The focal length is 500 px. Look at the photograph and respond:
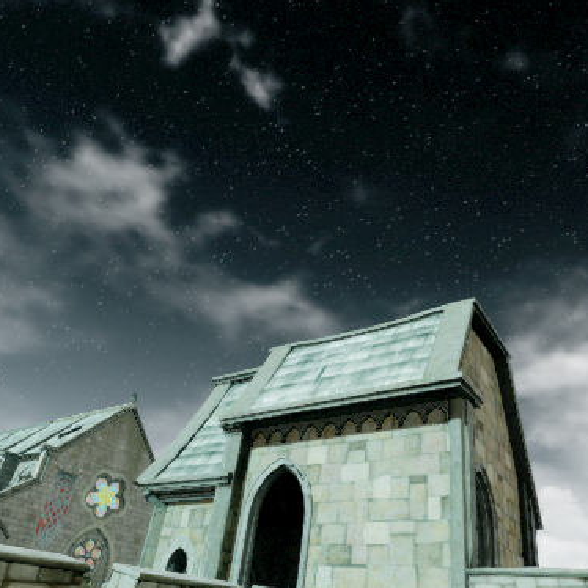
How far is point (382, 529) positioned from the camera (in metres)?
9.86

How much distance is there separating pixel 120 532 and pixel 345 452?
38.0m

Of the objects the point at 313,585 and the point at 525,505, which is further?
the point at 525,505

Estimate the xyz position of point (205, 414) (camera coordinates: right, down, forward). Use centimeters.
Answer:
(-291, 423, 1694)

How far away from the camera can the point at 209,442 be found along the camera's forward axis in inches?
599

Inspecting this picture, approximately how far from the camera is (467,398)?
10.4 m

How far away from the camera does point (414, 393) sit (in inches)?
414

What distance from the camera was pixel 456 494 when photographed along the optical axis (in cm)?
927

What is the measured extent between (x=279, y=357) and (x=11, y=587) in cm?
1034

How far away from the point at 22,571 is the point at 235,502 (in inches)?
293

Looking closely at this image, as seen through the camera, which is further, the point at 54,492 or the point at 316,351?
the point at 54,492

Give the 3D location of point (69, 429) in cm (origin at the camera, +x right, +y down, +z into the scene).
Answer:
(-1990, 1281, 4641)

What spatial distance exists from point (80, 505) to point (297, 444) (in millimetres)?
34971

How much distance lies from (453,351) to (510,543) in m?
5.58

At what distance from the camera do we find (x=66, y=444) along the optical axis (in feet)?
135

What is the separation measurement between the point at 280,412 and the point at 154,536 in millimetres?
5277

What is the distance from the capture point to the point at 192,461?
14531 mm

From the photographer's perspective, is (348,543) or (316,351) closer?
(348,543)

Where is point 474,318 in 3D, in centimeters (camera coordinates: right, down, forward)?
(477, 75, 1281)

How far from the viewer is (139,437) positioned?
46.0 m

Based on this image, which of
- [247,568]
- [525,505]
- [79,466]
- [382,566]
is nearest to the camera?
[382,566]

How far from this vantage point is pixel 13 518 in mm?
36175

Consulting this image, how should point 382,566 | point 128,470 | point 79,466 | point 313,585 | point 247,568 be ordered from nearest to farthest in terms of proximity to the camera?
point 382,566 < point 313,585 < point 247,568 < point 79,466 < point 128,470
